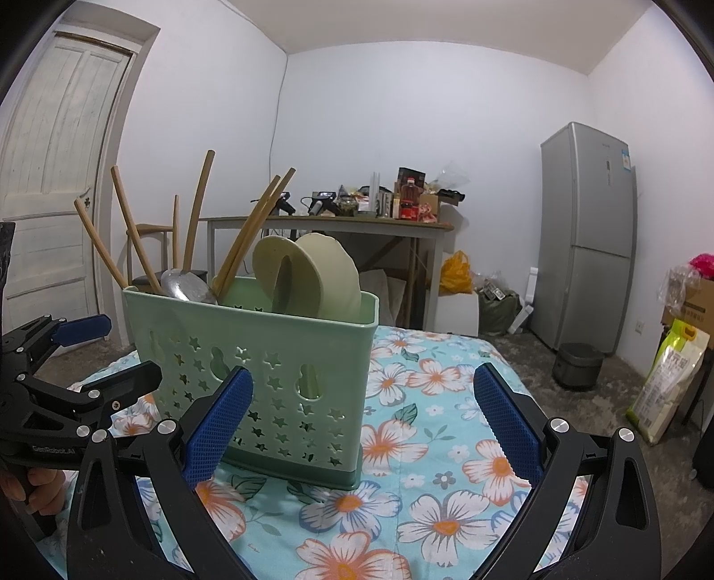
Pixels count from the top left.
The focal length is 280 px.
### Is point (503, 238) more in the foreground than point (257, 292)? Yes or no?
No

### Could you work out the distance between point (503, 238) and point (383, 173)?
Roughly 3.8 feet

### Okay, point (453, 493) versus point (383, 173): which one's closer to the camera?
Point (453, 493)

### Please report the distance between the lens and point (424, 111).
Roughly 6.5 feet

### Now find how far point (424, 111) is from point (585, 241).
Roughly 5.6 feet

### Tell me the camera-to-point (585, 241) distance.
Roughly 4.5 feet

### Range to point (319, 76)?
Roughly 7.0 feet

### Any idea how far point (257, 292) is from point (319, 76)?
Roughly 9.7 feet

